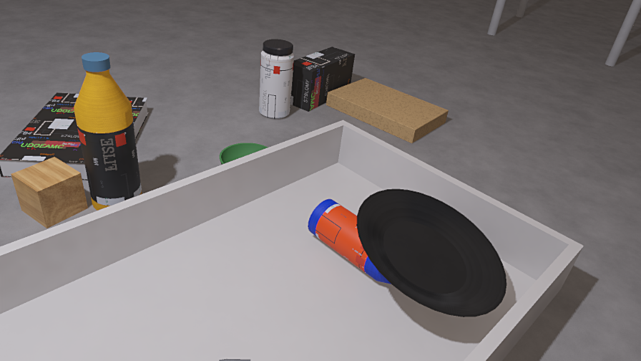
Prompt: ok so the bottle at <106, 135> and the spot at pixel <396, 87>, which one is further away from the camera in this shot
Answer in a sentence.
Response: Of the pair the bottle at <106, 135> and the spot at pixel <396, 87>, the one farther out is the spot at pixel <396, 87>.

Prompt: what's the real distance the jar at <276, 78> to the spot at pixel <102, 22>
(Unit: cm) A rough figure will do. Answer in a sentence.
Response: The distance separating the jar at <276, 78> and the spot at pixel <102, 22> is roughly 72 cm.

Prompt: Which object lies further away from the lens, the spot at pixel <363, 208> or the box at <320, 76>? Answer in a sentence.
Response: Of the spot at pixel <363, 208> and the box at <320, 76>, the camera is farther from the box at <320, 76>.

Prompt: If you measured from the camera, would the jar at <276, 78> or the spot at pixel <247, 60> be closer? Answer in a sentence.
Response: Of the jar at <276, 78> and the spot at pixel <247, 60>, the one in front from the camera's view is the jar at <276, 78>.

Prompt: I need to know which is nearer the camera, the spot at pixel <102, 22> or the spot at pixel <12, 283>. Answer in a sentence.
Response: Between the spot at pixel <102, 22> and the spot at pixel <12, 283>, the one closer to the camera is the spot at pixel <12, 283>.

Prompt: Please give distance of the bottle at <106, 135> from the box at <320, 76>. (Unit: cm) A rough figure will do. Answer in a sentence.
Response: The vector from the bottle at <106, 135> to the box at <320, 76> has a length of 49 cm.

